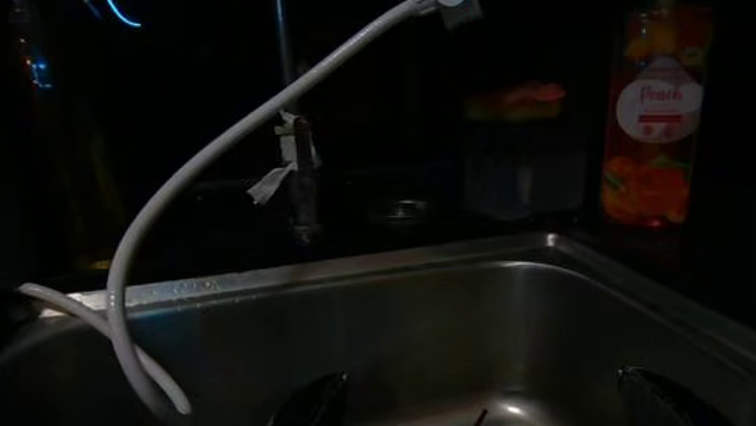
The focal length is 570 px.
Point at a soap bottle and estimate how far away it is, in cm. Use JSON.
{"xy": [667, 37], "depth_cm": 51.3}
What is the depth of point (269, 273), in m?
0.560
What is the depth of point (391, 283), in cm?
57.8
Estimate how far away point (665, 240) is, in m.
0.556
